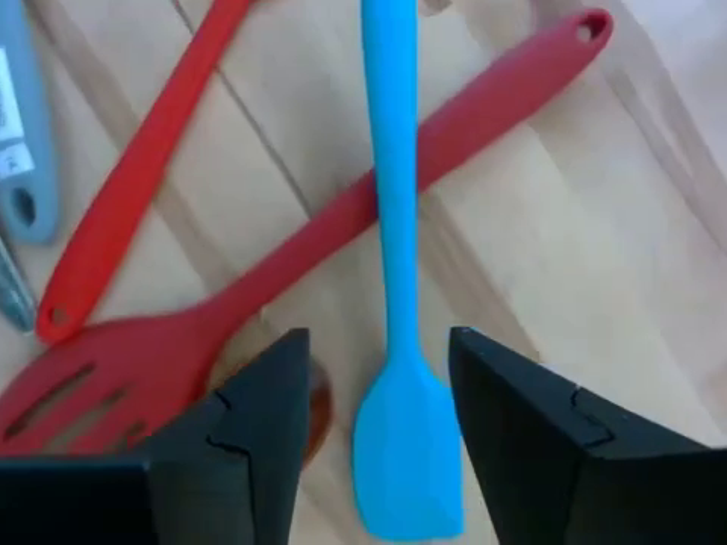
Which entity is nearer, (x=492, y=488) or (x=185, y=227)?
(x=492, y=488)

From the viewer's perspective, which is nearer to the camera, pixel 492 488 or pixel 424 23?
pixel 492 488

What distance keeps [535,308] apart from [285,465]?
13.2 cm

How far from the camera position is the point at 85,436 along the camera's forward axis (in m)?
0.161

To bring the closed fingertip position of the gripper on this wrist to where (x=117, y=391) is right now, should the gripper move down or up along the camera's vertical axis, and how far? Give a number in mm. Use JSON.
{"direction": "down", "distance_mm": 22}

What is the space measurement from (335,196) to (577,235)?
92mm

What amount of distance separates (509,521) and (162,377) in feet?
0.406

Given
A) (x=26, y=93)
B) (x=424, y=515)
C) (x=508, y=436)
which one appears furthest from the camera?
(x=424, y=515)

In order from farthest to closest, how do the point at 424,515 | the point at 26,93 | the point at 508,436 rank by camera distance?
the point at 424,515 > the point at 26,93 > the point at 508,436

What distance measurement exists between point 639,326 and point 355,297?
109 mm

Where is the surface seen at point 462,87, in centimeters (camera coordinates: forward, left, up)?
(18.3, -3.6, 6.9)

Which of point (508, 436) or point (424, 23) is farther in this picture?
point (424, 23)

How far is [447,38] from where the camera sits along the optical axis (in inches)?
7.17

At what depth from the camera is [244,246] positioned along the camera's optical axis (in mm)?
173

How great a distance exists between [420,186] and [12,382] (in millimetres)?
155

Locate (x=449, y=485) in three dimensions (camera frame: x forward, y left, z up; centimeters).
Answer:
(17.9, -3.1, -7.7)

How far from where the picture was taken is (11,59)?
0.150 m

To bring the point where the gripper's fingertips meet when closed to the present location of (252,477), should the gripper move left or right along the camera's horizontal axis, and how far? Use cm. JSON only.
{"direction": "left", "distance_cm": 1.9}

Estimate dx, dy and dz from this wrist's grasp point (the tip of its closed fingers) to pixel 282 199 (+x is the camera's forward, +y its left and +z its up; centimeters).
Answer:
(6.5, 3.5, 4.4)

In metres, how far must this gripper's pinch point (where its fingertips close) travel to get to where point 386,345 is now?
0.066

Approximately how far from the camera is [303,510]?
0.572 feet

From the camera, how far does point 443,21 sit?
0.597ft

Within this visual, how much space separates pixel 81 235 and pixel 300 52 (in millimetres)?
99

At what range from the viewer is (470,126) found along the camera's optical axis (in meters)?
0.171

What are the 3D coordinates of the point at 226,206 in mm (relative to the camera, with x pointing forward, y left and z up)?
(172, 48, 23)

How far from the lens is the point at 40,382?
0.160 meters

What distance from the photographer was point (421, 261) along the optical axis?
18.0 cm
